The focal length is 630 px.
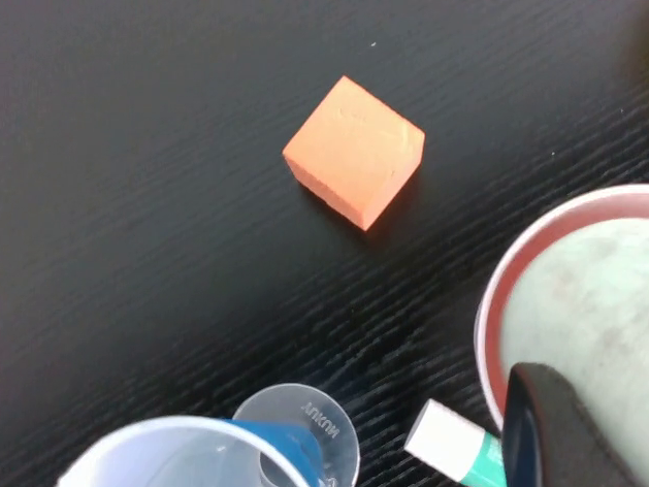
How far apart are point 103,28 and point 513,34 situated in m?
0.184

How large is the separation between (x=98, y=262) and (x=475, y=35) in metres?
0.187

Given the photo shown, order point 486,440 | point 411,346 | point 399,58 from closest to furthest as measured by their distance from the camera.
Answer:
point 486,440 → point 411,346 → point 399,58

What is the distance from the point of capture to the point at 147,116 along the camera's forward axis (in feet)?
0.917

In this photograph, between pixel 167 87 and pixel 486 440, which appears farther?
pixel 167 87

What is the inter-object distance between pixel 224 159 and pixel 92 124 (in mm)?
63

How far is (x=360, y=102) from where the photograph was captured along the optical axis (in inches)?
8.83

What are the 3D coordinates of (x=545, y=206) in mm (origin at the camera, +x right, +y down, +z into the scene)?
(87, -14, 249)

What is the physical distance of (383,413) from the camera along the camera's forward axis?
0.777 feet

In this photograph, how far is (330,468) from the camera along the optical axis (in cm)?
23.2

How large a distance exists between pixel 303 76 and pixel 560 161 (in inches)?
4.47

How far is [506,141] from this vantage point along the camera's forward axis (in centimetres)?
25.9

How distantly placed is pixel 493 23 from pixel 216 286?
163mm

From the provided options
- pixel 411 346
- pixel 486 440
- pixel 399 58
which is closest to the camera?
pixel 486 440

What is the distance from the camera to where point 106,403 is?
249 millimetres

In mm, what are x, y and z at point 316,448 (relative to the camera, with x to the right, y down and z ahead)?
(-3, 73, 225)

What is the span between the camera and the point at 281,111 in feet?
0.896

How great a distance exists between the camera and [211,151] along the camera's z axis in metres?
0.272

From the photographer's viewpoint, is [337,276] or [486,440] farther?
[337,276]

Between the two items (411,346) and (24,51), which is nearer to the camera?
(411,346)

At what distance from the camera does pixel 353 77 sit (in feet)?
0.897

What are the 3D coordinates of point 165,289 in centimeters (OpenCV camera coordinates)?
(-6.5, 1.9, 25.9)

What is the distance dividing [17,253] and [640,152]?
10.23 inches
